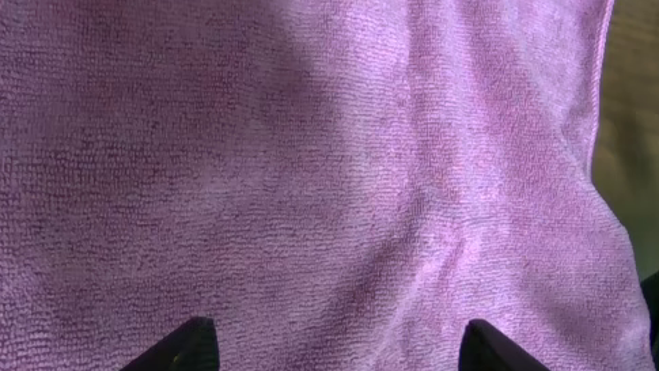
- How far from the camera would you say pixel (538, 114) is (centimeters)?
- 21.6 cm
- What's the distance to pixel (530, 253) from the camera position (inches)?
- 9.1 in
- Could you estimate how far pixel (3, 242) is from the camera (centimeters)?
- 12.8 cm
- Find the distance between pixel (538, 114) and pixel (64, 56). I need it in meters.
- 0.202 m
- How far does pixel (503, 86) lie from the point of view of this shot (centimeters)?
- 21.6 cm
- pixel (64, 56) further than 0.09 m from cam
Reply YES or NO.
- YES
